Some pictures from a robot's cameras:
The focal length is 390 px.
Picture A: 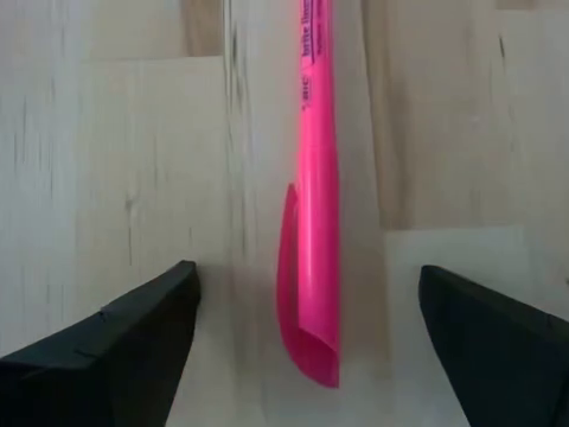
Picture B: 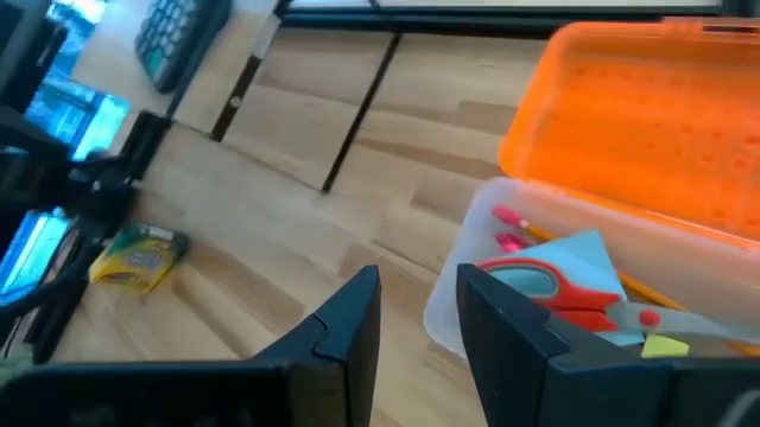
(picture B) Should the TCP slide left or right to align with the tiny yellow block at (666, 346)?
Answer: Right, as far as I can tell.
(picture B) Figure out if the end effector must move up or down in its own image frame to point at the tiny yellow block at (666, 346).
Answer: Go down.
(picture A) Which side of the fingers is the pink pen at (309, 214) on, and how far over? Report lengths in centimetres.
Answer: It's 0.3 centimeters to the left.
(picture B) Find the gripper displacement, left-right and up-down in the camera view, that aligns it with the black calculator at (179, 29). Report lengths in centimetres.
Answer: 19.9 centimeters to the left and 9.2 centimeters up in the tool frame.
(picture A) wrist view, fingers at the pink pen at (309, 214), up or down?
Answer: Up, in the camera frame.
